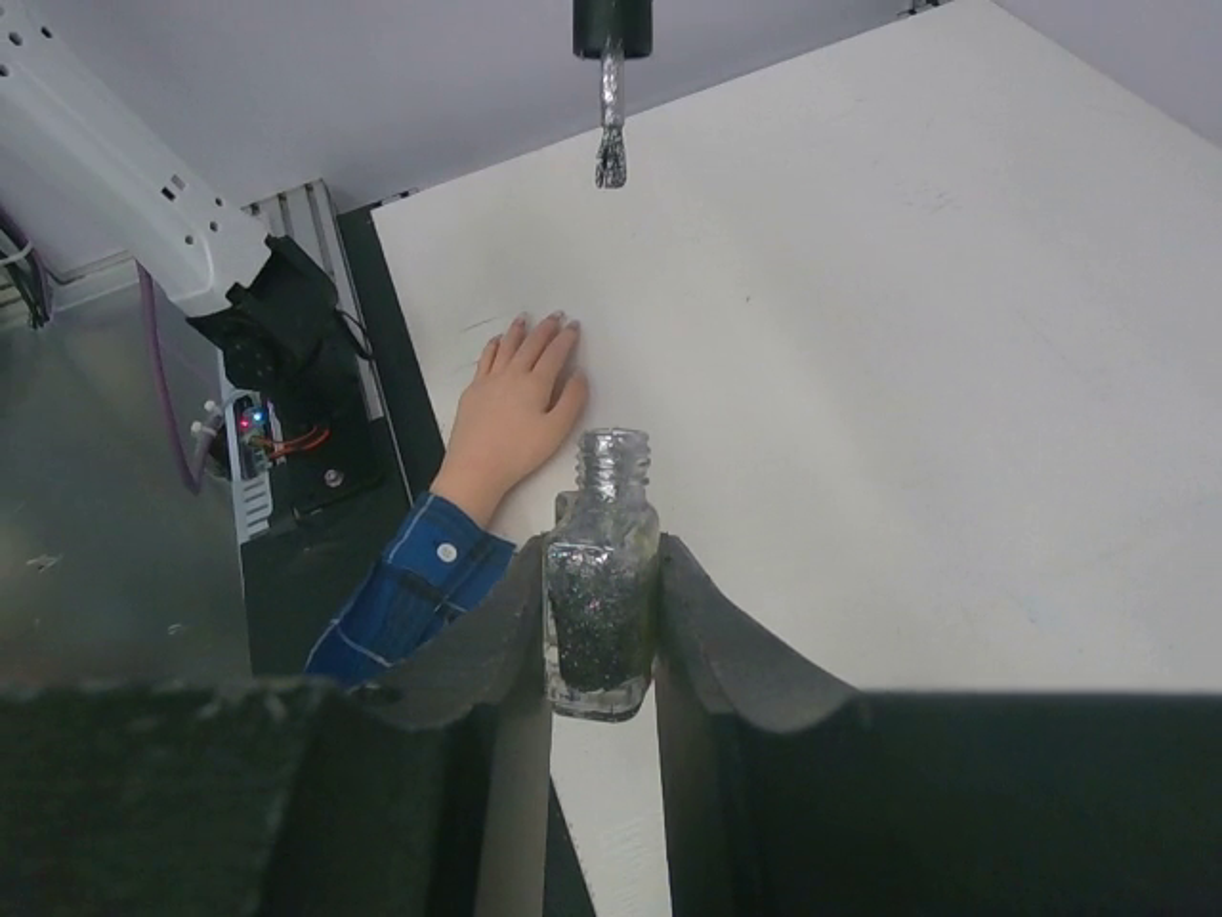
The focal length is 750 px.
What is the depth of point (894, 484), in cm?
50.3
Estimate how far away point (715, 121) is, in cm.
74.3
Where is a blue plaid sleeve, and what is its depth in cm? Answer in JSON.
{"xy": [440, 568], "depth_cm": 45.2}
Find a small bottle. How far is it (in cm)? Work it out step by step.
Position in the image: (600, 549)
Endpoints: (602, 430), (602, 719)
Apparent size = 719 - 430 = 289 px
True size ≈ 4.5 cm
Depth = focal length · true size / apparent size = 750 · 4.5 / 289 = 11.7 cm
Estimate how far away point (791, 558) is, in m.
0.485
